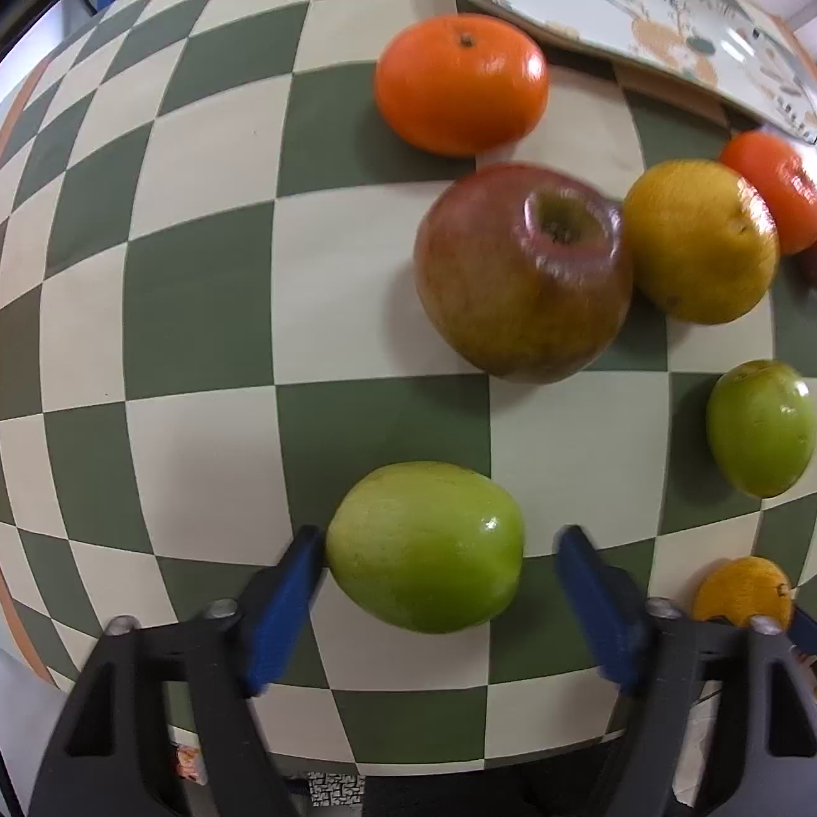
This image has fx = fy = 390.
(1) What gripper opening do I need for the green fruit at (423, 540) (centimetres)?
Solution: 5.4
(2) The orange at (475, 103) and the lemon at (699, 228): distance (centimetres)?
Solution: 7.3
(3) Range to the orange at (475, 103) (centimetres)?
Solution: 8.4
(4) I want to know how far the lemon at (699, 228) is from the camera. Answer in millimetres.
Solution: 75
